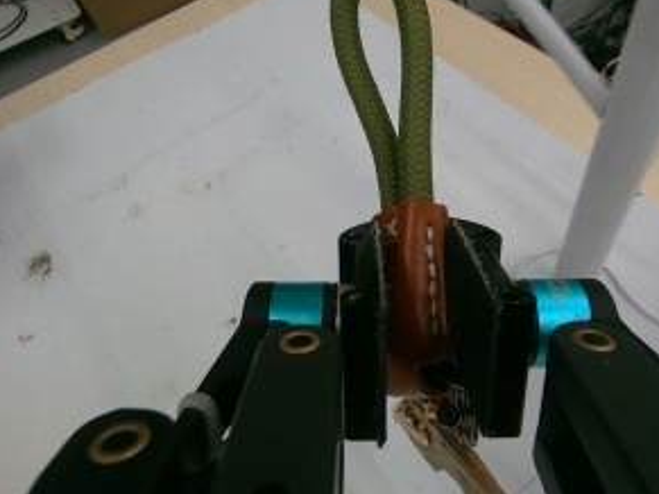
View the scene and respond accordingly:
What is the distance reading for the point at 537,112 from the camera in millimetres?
353

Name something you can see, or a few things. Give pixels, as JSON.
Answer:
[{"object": "keychain", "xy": [413, 279]}]

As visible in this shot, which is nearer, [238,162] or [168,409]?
[168,409]

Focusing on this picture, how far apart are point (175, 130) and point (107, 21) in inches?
60.23

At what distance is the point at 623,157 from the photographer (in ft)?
0.522

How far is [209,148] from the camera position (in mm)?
388

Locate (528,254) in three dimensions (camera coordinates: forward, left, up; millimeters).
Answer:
(286, -120, -5)

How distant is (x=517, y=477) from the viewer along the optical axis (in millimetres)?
225

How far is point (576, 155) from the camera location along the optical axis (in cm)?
31.9

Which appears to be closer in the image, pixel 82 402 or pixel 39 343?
pixel 82 402

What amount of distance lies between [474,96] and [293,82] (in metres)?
0.150

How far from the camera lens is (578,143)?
0.328m

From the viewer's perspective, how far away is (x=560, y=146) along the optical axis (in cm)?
32.6

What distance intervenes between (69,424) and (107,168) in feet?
0.652

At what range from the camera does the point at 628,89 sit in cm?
14.0

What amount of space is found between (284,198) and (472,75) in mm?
184

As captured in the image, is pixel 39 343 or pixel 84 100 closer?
pixel 39 343

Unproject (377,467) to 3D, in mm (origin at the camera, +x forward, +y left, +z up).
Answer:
(241, -24, -109)
